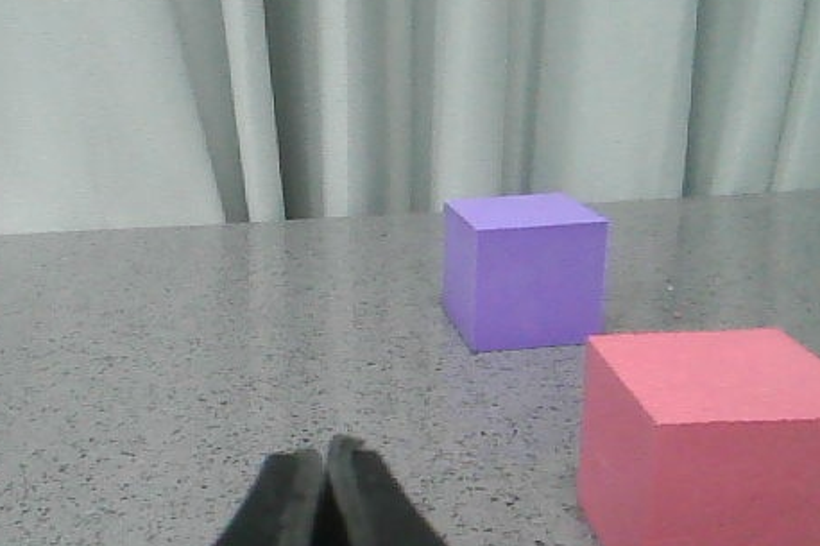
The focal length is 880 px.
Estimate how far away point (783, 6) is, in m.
0.64
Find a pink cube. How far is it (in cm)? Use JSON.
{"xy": [722, 468], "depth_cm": 22.3}
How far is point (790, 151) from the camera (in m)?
0.68
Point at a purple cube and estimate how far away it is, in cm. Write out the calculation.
Pixel: (525, 269)
Endpoints: (443, 273), (604, 273)
Span in the image = 604 - 443 = 161 px
Physical span ≈ 8.0 cm
Depth = focal length × physical span / span in the image = 880 × 8.0 / 161 = 43.7 cm
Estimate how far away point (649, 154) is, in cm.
66.7
